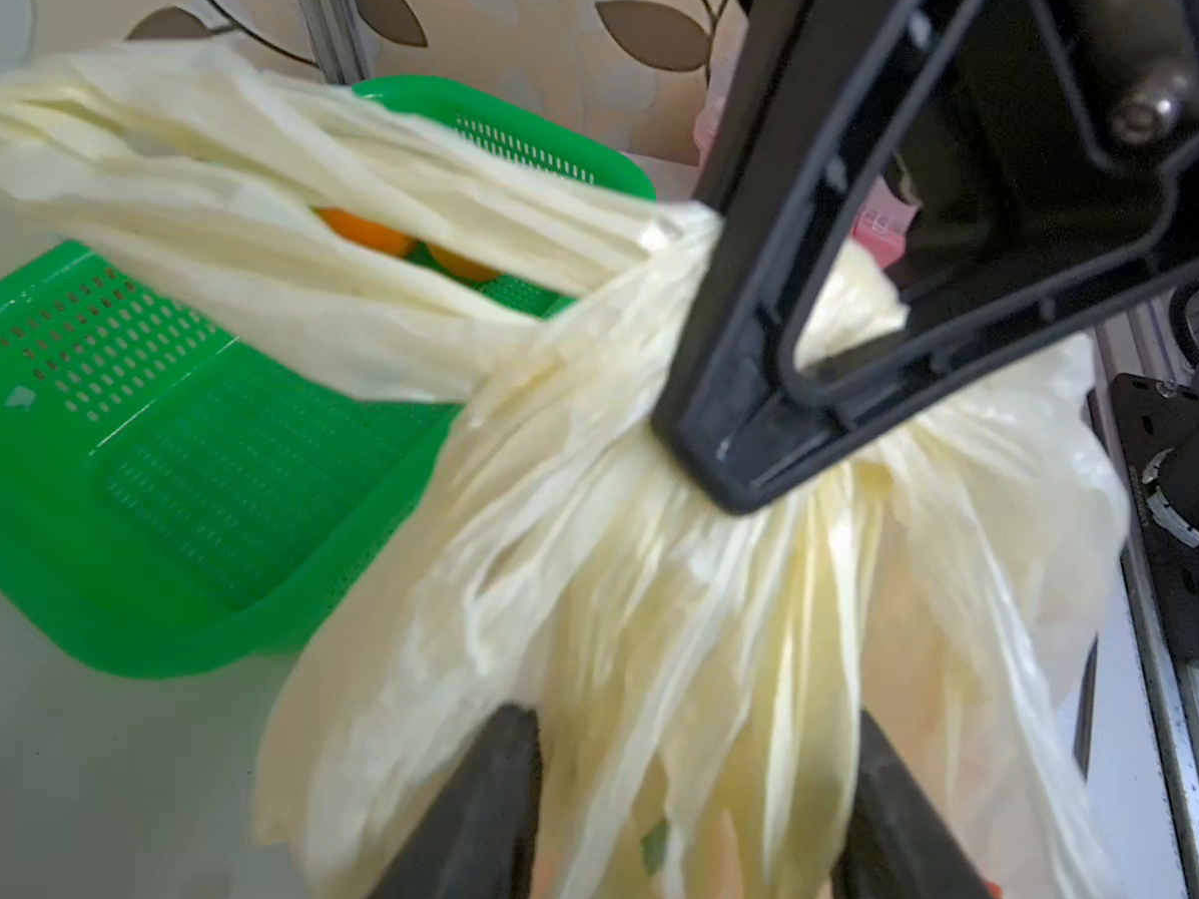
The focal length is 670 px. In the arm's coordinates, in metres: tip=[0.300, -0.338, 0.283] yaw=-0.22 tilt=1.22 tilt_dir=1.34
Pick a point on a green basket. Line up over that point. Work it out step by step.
Green basket: at (170, 495)
Where the gripper would land: (686, 739)
Gap right in the image ≈ -0.296 m
Gap up in the image ≈ 0.186 m
Image right, in the arm's axes = (cos(yaw), sin(yaw)) = (cos(-0.22), sin(-0.22)) = (0.976, -0.218)
Image up, in the arm's axes = (-sin(yaw), cos(yaw)) = (0.218, 0.976)
Move = gap right · image right + gap up · image up = -0.296 · (0.976, -0.218) + 0.186 · (0.218, 0.976) = (-0.248, 0.246) m
Target = tip + move = (0.300, -0.338) + (-0.248, 0.246) = (0.052, -0.092) m
Length of the move = √((-0.248)² + 0.246²) = 0.349 m
Lined up before the move (within 0.02 m)? 0.349 ≥ 0.02, so no
